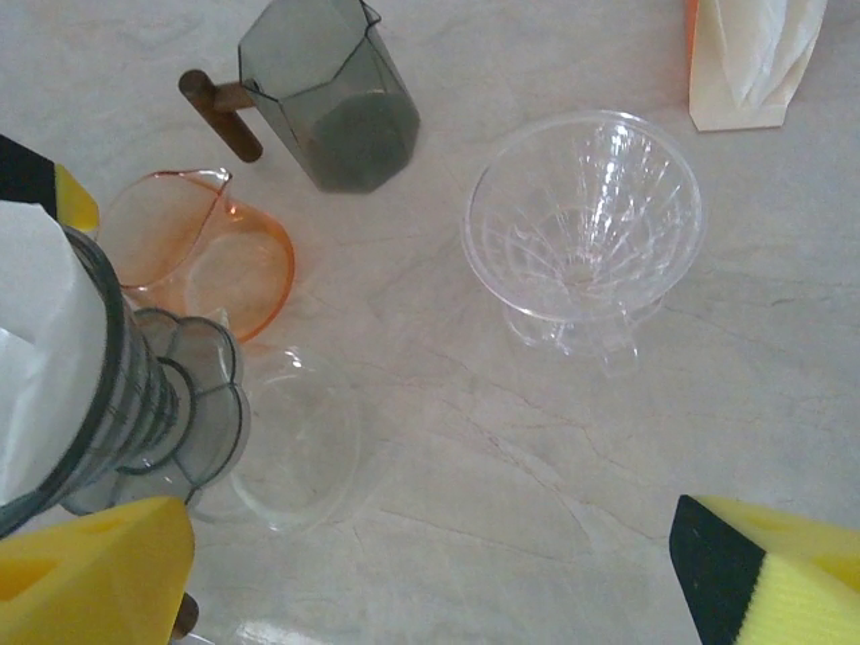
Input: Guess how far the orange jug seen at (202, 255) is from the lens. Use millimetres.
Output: 393
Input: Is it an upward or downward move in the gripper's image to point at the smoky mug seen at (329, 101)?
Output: up
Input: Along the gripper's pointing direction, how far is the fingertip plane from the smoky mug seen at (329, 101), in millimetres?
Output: 252
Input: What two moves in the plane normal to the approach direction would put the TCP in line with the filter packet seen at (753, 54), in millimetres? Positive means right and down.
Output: (+176, -79)
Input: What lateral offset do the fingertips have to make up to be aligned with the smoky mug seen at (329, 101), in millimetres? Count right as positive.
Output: -56
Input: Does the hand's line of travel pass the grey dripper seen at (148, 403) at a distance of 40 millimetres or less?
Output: No.
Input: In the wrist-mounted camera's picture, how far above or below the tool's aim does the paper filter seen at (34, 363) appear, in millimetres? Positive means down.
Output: -4
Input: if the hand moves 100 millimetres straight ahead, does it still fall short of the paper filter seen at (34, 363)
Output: No.
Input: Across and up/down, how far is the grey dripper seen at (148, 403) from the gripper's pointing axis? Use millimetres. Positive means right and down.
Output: (-94, +29)
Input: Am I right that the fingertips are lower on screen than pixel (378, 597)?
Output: No.
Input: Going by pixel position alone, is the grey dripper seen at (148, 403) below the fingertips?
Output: No.
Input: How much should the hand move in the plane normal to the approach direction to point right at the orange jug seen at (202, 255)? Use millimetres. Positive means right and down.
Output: (-169, +55)
